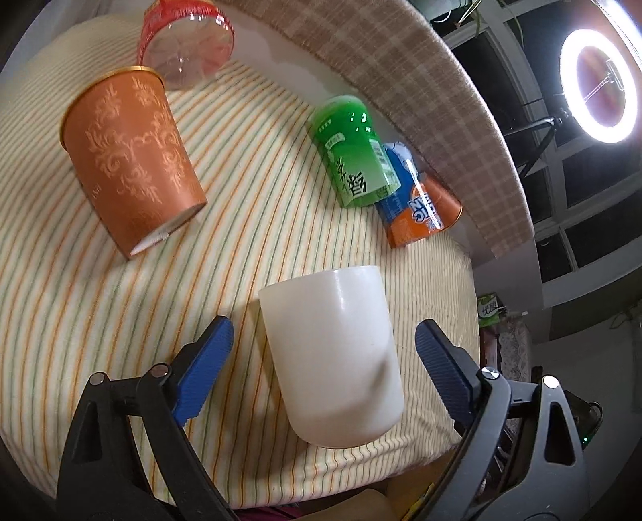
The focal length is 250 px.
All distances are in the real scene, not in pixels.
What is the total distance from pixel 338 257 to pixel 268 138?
0.134 m

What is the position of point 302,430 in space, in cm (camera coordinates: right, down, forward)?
(-1.0, 9.5, 10.7)

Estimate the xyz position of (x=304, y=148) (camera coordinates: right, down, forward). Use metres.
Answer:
(-0.019, -0.114, 0.249)

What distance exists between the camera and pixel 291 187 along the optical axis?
0.712 ft

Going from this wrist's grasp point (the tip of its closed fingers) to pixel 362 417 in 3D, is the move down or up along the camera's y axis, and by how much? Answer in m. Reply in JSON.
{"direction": "down", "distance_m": 0.046}

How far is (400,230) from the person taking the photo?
0.274m

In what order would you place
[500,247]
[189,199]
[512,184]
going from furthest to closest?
[500,247], [512,184], [189,199]

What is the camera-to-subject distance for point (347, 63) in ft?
0.757

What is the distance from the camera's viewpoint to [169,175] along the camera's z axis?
9.0 centimetres

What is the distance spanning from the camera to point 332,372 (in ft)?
0.342

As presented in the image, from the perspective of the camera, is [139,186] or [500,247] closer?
[139,186]

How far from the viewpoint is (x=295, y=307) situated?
113 millimetres

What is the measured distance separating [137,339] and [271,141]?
203 millimetres

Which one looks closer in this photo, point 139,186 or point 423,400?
point 139,186

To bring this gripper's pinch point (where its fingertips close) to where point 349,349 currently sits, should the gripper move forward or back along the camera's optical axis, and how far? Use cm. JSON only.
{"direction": "back", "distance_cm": 2.4}

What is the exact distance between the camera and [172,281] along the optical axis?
0.412 feet

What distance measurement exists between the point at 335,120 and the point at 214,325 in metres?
0.222

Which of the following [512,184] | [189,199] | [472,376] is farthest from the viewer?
[512,184]

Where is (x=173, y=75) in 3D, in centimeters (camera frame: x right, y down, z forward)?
(-12.9, -15.5, 14.2)

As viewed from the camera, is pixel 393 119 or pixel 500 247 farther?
pixel 500 247

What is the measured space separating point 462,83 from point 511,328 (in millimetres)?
1185

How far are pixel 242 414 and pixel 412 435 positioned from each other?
205 millimetres

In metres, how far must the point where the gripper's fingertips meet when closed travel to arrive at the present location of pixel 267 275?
0.060

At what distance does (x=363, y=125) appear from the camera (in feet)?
0.750

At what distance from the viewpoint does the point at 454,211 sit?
355 millimetres

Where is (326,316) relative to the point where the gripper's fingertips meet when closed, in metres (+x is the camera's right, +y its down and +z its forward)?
(0.002, -0.006, -0.022)
